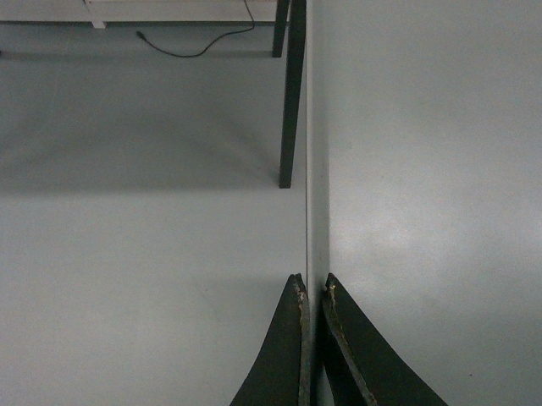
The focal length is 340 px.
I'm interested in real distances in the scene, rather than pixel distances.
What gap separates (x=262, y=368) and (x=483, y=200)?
94mm

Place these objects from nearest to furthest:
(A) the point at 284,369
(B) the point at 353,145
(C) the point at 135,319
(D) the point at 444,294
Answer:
1. (A) the point at 284,369
2. (D) the point at 444,294
3. (B) the point at 353,145
4. (C) the point at 135,319

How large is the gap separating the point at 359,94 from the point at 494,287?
0.082 metres

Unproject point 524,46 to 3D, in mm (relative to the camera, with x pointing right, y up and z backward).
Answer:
(102, 68, -141)

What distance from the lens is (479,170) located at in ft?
0.393

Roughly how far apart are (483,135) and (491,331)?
69 mm

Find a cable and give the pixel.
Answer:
(202,52)

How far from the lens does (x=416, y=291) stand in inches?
3.94

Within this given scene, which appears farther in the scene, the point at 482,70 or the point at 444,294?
the point at 482,70

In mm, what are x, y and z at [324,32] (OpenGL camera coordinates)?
(19, 73, -139)

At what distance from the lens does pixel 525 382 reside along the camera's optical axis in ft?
0.360

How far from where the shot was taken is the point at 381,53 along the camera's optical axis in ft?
0.447

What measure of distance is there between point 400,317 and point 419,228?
0.028 metres

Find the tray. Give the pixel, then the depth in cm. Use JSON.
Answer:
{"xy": [423, 168], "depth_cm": 11.7}

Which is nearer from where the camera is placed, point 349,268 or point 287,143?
point 349,268

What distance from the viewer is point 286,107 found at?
84.2cm

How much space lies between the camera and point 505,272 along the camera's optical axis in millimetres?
110

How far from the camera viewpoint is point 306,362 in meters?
0.078

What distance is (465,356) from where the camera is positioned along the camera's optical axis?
10.6 centimetres
